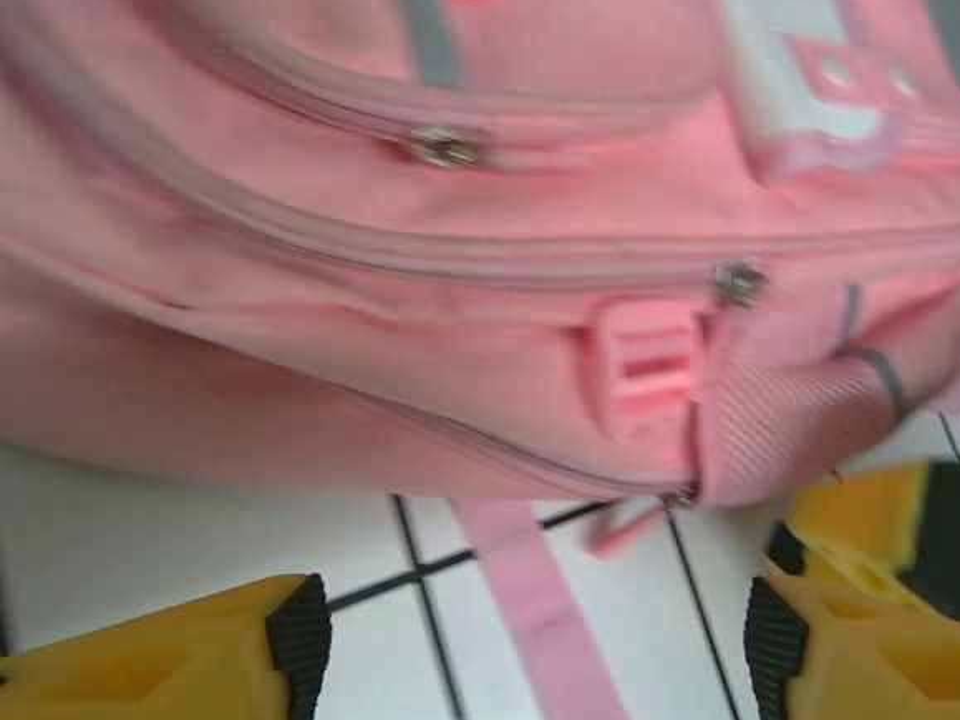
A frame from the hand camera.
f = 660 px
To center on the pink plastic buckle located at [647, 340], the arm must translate right.
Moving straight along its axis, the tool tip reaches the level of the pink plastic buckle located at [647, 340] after 8.9 cm.
